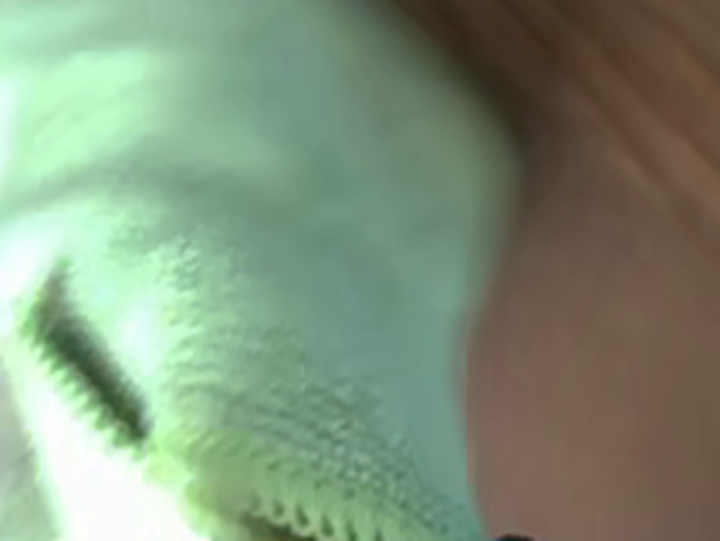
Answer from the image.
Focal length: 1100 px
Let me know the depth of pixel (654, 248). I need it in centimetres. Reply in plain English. Maybe 41.1 cm.
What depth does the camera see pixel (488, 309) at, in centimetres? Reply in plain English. 40.4 cm, roughly.
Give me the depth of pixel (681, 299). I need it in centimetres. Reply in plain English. 41.6 cm or so.
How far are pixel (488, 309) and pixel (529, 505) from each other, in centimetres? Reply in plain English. It's about 7.7 cm.
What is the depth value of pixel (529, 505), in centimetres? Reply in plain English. Looks like 41.4 cm.
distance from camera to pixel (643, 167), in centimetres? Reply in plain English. Around 40.7 cm.
